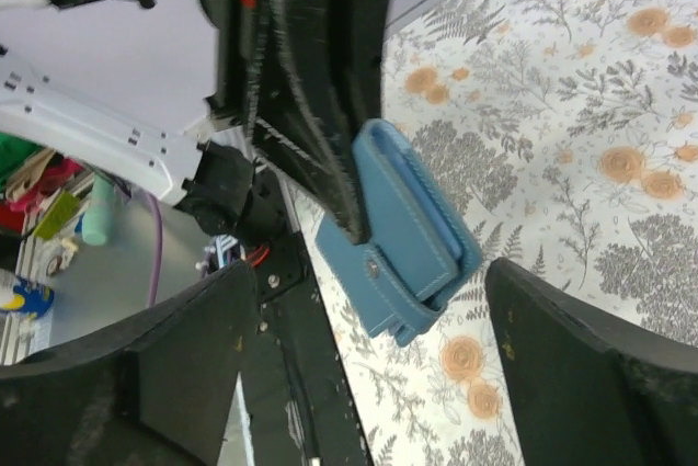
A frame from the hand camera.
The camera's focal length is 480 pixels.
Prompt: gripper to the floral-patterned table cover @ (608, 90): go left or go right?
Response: It's right for the floral-patterned table cover @ (608, 90).

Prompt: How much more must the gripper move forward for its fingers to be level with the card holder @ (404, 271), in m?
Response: Roughly 0.034m ahead of the tips.

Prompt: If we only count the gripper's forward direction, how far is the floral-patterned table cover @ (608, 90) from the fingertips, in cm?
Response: That'd be 33.0cm.

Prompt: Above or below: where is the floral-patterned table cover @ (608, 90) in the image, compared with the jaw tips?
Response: In the image, the floral-patterned table cover @ (608, 90) is above the jaw tips.

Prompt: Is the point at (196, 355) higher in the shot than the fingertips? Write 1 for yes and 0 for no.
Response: 0.

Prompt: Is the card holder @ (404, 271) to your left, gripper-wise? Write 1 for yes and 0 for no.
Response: 0

